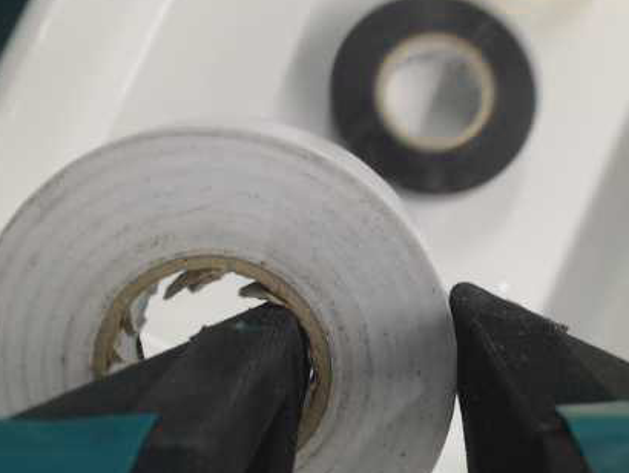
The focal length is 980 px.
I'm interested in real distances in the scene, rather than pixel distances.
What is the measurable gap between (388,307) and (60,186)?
0.048 metres

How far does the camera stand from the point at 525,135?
304mm

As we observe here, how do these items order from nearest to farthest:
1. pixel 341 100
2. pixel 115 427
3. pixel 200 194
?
pixel 115 427
pixel 200 194
pixel 341 100

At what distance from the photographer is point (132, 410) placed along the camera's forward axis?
0.095 m

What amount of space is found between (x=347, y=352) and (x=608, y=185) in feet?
0.683

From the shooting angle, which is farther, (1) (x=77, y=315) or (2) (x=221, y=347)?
(1) (x=77, y=315)

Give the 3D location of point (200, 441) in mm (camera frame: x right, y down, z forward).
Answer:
(-10, 18, 84)

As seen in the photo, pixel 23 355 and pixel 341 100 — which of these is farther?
pixel 341 100

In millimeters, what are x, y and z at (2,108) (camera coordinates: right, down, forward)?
(-91, -37, 292)

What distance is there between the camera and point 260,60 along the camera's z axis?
33.1 centimetres

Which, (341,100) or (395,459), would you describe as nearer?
(395,459)

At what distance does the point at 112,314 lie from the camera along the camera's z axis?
5.47 inches

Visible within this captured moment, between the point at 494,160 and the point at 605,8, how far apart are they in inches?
2.88

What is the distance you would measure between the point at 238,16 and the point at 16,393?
21.5 cm

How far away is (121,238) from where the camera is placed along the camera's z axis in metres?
0.136

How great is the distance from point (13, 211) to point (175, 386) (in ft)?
0.757

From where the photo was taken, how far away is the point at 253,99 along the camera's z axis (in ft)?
1.083

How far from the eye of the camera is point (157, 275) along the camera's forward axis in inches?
5.40

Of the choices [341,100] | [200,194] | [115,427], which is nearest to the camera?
[115,427]

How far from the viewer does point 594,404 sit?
91mm

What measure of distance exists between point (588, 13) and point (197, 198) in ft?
0.768

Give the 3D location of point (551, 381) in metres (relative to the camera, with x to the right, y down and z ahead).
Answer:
(0.025, 0.015, 0.102)

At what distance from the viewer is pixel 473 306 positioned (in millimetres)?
136
